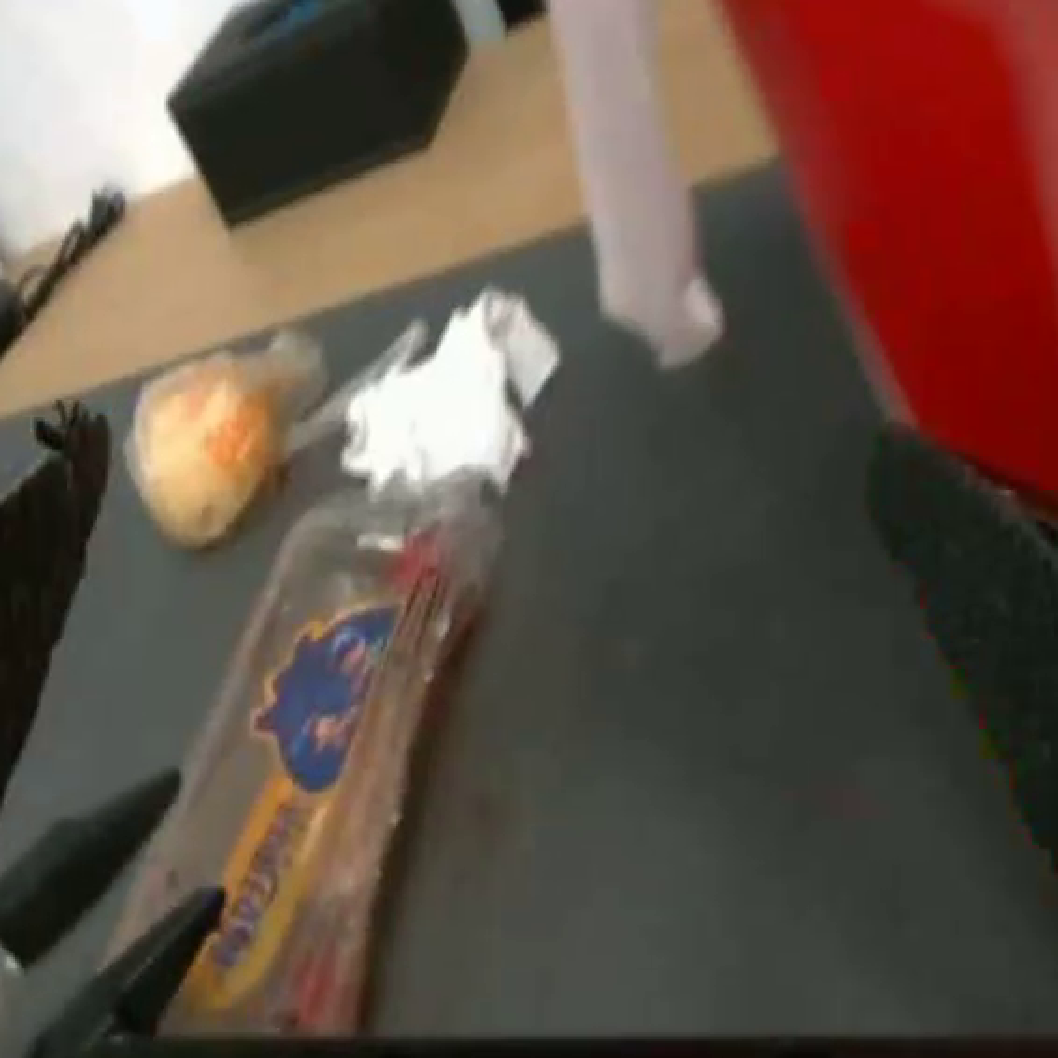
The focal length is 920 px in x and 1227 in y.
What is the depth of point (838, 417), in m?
0.346
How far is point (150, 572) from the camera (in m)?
0.488
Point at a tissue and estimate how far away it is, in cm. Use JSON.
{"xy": [449, 399], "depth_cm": 42.5}
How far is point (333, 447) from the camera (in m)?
0.475
